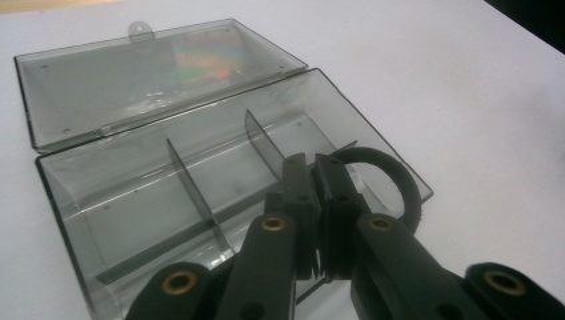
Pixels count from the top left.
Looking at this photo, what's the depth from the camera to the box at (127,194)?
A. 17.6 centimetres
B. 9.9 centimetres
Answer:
A
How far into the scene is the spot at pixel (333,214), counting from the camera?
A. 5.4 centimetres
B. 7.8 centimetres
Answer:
B
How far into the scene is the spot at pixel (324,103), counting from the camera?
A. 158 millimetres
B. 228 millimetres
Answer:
B
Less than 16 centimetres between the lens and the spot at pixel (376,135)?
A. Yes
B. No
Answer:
B
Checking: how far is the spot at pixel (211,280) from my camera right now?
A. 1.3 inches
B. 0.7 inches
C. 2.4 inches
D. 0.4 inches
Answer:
C
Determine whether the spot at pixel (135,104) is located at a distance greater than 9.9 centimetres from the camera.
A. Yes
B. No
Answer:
A
